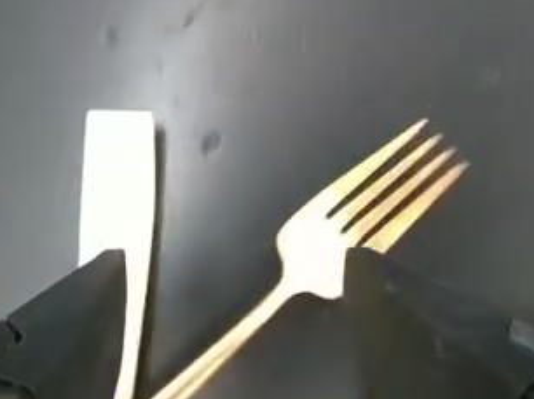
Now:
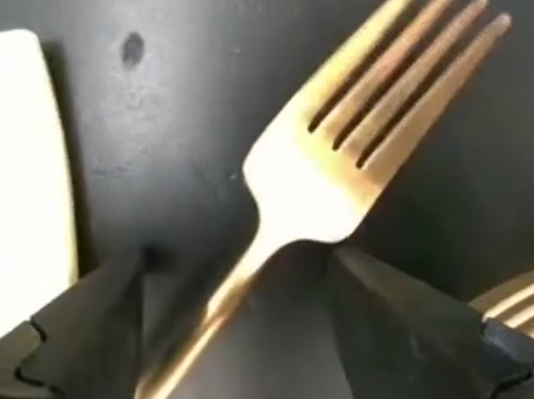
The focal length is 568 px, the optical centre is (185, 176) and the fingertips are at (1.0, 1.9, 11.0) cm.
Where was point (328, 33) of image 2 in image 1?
[350, 153]
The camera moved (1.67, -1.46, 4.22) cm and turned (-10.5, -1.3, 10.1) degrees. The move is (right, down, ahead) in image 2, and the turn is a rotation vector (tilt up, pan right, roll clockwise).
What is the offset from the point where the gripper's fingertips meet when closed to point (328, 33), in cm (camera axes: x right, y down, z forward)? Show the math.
In image 1: (350, 153)
Lens distortion: small
Without the rotation = (350, 153) rotated by (10.5, 1.3, -10.1) degrees = (353, 16)
Disparity in x = 353 - 328 = 25 px
Pixels from centre = 353 - 185 = 168 px
Depth = (focal length × move right - pixels from centre × move ahead) / disparity = (568 × 1.67 - 168 × 4.22) / 25 = (948.56 - 708.96) / 25 = 239.6 / 25 = 9.6 cm
Right of the camera = (x - centre x) × depth / focal length = (328 - 185) × 9.6 / 568 = 2.4 cm
Down from the camera = (y - centre y) × depth / focal length = (33 - 176) × 9.6 / 568 = -2.4 cm
Offset = (right, down, depth) - fingertips = (2.4, -2.4, 9.6) - (1.0, 1.9, 11.0) = (1.4, -4.3, -1.4) cm
Would closing now pinch that exact spot? no
